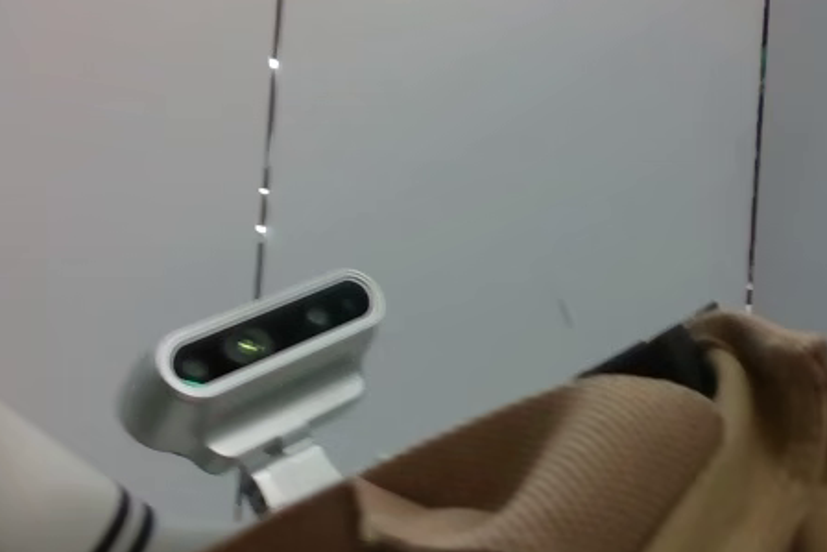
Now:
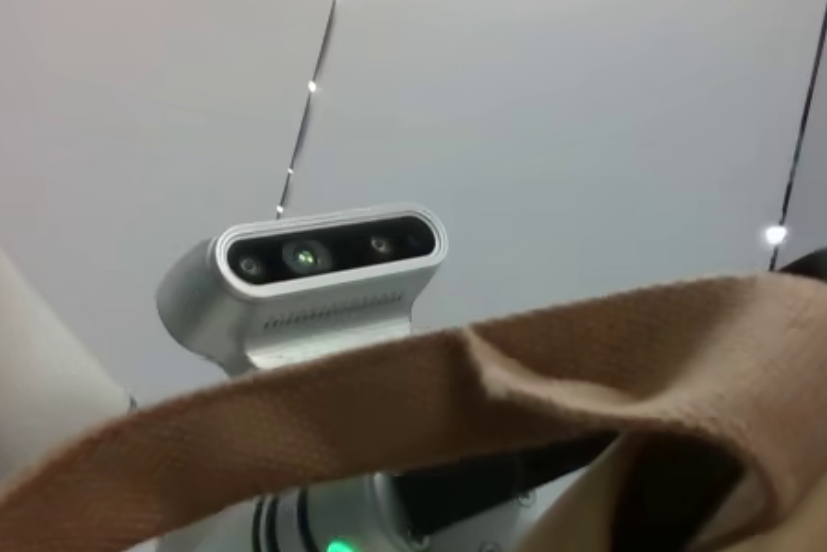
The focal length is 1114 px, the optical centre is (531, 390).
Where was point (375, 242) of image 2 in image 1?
[311, 316]
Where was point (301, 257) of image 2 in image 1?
[243, 346]
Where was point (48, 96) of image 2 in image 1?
[15, 175]
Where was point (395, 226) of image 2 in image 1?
[330, 295]
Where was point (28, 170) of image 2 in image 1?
[10, 249]
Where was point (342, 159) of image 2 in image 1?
[307, 180]
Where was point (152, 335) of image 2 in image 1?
hidden
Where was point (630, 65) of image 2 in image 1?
[574, 30]
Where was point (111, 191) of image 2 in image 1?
[93, 253]
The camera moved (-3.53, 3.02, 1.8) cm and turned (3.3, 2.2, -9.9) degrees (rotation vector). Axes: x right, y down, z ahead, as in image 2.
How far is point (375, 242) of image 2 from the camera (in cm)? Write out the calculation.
In image 1: (311, 316)
Lens distortion: small
Without the rotation = (311, 316) rotated by (-3.3, -2.2, 9.9) degrees = (278, 339)
Parallax in x = 278 − 375 = -97 px
Pixels from centre = 278 − 531 = -253 px
Depth = (focal length × move right − pixels from centre × move ahead) / parallax = (1114 × (-3.53) − (-253) × 1.8) / (-97) = (-3932.42 − (-455.4)) / (-97) = -3477.02 / (-97) = 35.8 cm
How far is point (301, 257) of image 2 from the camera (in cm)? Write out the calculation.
In image 1: (243, 346)
Lens distortion: small
Without the rotation = (243, 346) rotated by (-3.3, -2.2, 9.9) degrees = (204, 357)
Parallax in y = 357 − 257 = 100 px
Pixels from centre = 357 − 390 = -33 px
Depth = (focal length × move down − pixels from centre × move ahead) / parallax = (1114 × 3.02 − (-33) × 1.8) / 100 = (3364.28 − (-59.4)) / 100 = 3423.68 / 100 = 34.2 cm
